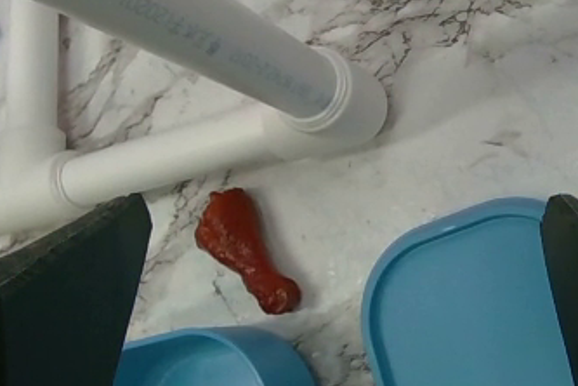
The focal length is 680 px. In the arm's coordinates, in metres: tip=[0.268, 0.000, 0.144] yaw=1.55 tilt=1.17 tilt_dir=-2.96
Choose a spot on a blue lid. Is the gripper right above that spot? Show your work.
Blue lid: at (485, 362)
Going straight down, the gripper lands at: (496, 250)
Offset right in the picture: about -0.007 m
Offset up in the picture: about -0.041 m
Picture right, in the arm's axes = (cos(yaw), sin(yaw)) = (cos(1.55), sin(1.55)) = (0.021, 1.000)
Picture up, in the arm's axes = (-sin(yaw), cos(yaw)) = (-1.000, 0.021)
Move = offset right * picture right + offset up * picture up = -0.007 * (0.021, 1.000) + (-0.041) * (-1.000, 0.021) = (0.041, -0.008) m
New position = tip + move = (0.268, 0.000) + (0.041, -0.008) = (0.309, -0.008) m
Distance to move = sqrt(0.041^2 + (-0.008)^2) = 0.042 m
Lined up (within 0.02 m)? 0.042 >= 0.02, so no
